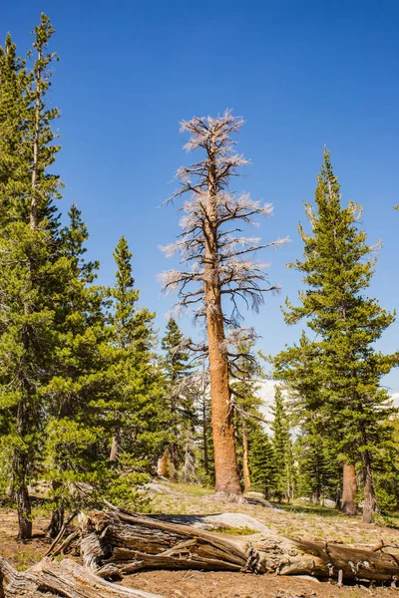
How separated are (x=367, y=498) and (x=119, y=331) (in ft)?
51.2

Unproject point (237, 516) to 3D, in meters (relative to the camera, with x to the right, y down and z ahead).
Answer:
(1.01, 5.71, 9.84)

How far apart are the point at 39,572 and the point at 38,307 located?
272 inches

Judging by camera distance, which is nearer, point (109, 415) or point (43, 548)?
point (43, 548)

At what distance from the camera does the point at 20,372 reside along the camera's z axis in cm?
1030

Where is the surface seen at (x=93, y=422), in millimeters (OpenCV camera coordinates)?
(-3138, 3638, 11094)

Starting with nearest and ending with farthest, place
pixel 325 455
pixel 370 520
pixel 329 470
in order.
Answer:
1. pixel 370 520
2. pixel 325 455
3. pixel 329 470

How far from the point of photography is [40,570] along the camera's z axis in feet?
18.7

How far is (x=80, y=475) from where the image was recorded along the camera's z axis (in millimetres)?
9398

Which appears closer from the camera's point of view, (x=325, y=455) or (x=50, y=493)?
(x=50, y=493)

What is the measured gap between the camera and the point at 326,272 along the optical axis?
1805cm

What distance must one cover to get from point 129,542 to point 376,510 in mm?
12015

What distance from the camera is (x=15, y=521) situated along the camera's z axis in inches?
484

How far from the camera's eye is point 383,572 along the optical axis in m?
6.91

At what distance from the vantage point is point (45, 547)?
8.98 metres

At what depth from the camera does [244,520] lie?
9.57m

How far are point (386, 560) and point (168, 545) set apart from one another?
4.18 metres

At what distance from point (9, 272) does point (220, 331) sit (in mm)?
8008

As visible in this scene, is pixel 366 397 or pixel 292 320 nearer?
pixel 366 397

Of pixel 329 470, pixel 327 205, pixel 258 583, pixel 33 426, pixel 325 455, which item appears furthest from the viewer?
pixel 329 470

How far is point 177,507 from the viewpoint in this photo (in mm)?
13383

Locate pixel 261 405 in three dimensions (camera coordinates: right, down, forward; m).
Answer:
(4.93, 8.40, 29.69)

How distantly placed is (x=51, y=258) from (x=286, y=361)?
12132 mm
